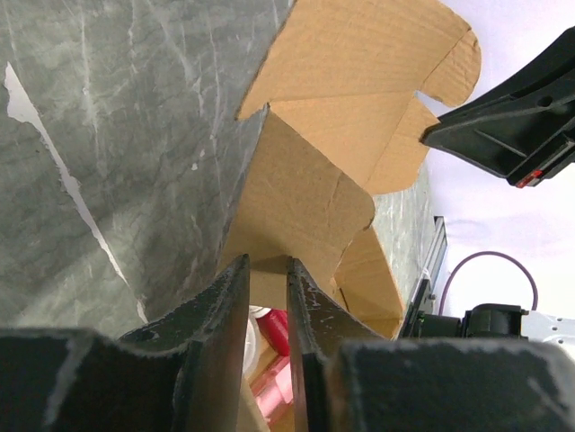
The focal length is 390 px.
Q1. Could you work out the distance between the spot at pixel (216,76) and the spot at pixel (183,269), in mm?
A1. 119 millimetres

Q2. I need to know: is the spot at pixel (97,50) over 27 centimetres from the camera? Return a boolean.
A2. false

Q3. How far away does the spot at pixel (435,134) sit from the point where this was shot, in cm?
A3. 28.4 centimetres

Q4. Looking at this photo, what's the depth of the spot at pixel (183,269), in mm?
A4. 216 millimetres

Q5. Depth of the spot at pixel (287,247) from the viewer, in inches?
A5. 5.8 inches

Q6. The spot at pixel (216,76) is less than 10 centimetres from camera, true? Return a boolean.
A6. false

